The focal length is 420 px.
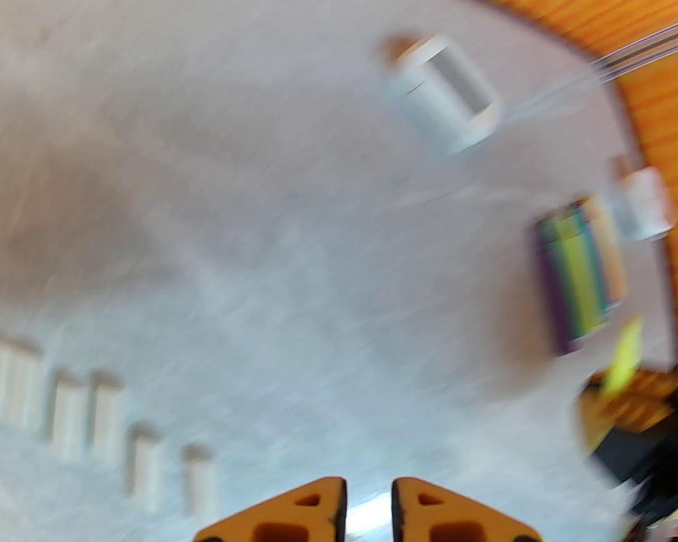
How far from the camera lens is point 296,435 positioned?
0.704ft

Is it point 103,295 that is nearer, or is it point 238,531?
point 238,531

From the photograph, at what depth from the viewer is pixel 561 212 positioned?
1.189 feet

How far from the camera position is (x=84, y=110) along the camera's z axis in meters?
0.186

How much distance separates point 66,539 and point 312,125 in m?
0.281

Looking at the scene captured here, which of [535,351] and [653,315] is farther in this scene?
[653,315]

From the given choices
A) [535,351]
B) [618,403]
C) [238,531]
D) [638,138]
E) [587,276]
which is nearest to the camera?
[238,531]

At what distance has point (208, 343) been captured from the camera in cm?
20.3

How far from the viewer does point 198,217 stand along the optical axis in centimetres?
21.0

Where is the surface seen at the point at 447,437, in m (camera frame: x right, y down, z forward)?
(0.072, 0.111, 0.260)

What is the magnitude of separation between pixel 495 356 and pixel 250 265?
0.189 metres

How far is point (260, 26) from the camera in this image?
24.6 centimetres

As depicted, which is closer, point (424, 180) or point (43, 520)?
point (43, 520)

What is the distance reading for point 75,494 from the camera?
153 mm

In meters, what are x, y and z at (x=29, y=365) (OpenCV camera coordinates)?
(-0.145, 0.043, 0.150)

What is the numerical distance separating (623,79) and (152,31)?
0.768 meters

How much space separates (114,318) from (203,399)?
0.196ft

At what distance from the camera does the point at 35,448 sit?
0.148m

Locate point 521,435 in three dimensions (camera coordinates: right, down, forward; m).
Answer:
(0.145, 0.131, 0.295)

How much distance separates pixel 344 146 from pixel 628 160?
1.640ft

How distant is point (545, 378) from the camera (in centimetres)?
31.7

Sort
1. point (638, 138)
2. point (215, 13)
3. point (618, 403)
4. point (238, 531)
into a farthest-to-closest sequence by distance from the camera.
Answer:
point (638, 138)
point (215, 13)
point (618, 403)
point (238, 531)

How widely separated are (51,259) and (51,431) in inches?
3.32
